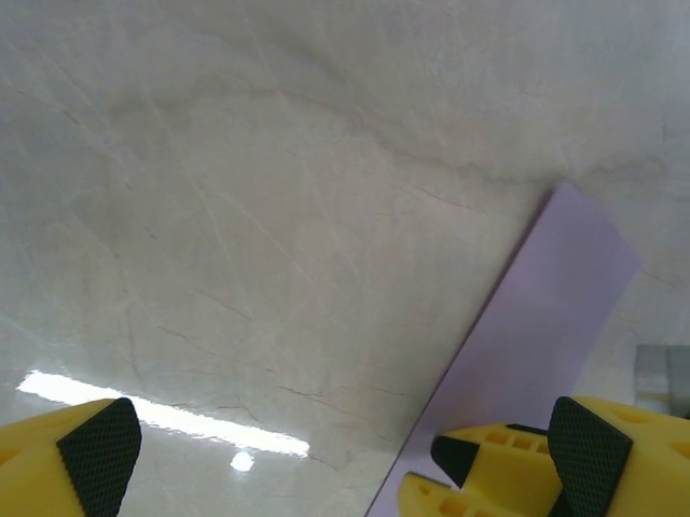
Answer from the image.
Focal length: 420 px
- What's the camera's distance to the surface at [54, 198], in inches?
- About 4.8 inches
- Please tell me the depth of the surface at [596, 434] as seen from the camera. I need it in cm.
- About 7.7 centimetres
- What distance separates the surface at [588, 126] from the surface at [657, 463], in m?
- About 0.185 metres
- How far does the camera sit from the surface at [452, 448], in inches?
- About 8.2 inches
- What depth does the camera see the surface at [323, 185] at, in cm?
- About 15.6 centimetres
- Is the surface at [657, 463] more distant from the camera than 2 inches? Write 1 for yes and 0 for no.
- 1
